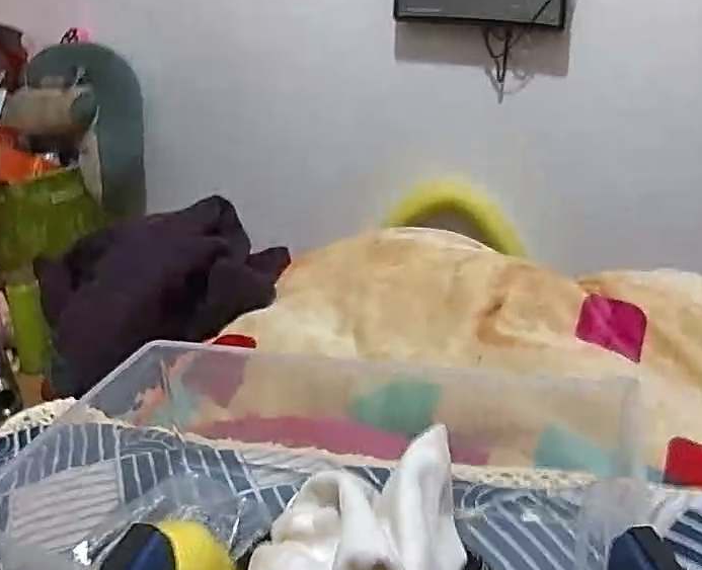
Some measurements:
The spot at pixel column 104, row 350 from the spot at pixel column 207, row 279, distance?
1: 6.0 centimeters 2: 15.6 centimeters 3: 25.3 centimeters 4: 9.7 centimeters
2

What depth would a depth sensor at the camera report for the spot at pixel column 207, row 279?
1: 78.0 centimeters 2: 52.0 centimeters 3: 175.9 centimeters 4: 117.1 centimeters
1

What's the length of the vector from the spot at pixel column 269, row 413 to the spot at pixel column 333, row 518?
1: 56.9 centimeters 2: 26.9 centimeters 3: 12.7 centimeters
3

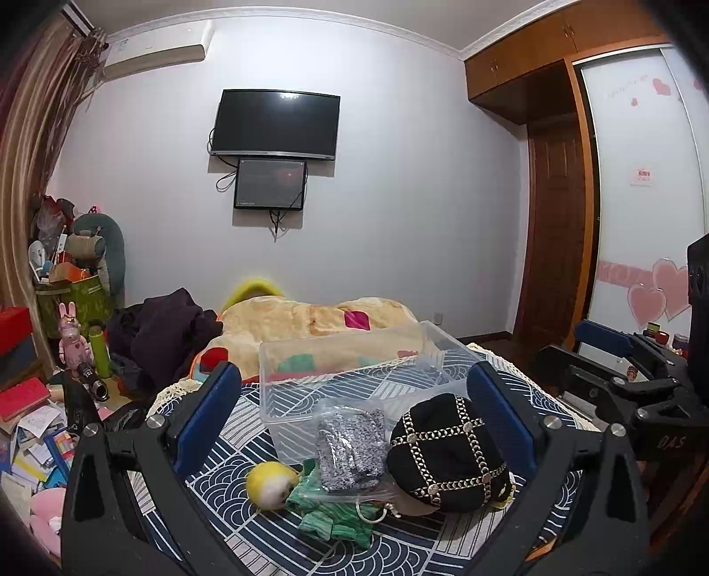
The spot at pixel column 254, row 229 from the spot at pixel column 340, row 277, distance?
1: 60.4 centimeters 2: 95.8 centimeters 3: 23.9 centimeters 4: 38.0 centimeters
1

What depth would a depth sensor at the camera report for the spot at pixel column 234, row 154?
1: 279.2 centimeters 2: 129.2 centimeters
2

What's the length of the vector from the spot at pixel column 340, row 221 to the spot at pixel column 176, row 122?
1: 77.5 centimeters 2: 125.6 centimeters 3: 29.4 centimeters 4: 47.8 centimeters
2

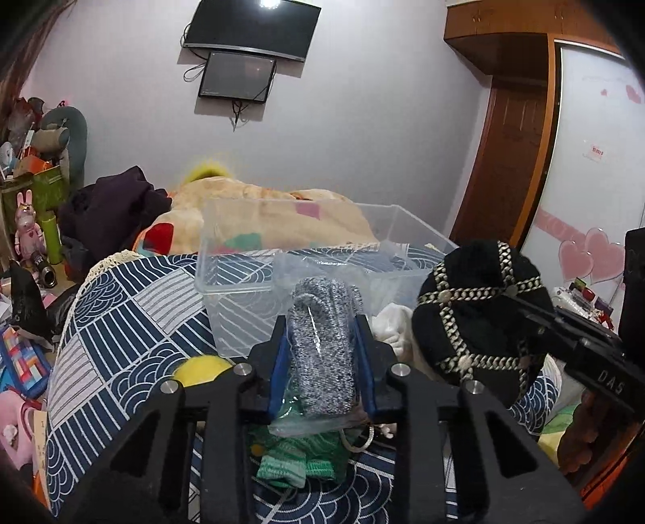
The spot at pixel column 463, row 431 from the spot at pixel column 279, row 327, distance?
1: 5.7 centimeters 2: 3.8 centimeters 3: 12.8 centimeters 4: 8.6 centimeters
4

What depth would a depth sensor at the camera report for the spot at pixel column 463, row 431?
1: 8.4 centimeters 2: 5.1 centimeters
2

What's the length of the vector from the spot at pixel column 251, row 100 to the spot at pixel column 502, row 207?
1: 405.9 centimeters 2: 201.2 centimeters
2

